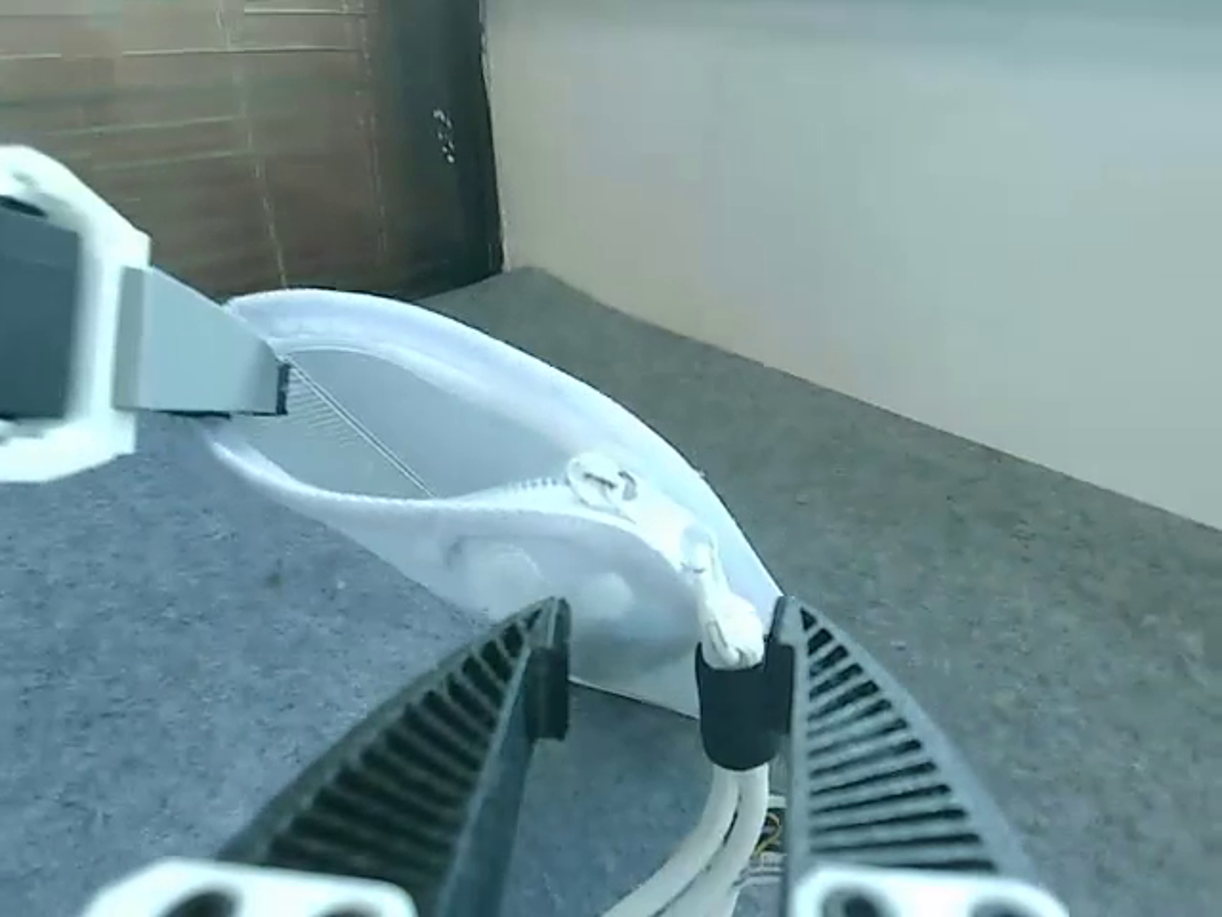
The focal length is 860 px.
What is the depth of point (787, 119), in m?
0.517
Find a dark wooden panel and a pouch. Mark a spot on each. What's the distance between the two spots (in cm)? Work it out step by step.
Dark wooden panel: pixel (247, 132), depth ≈ 63.1 cm
Pouch: pixel (459, 449), depth ≈ 19.9 cm
Offset in the image plane ≈ 33.7 cm
Depth offset = 63.1 - 19.9 = 43.2 cm
Total distance = √(offset in the image plane² + depth offset²) = √(33.7² + 43.2²) = 54.8 cm
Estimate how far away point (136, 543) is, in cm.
42.3
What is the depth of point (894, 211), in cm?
49.0
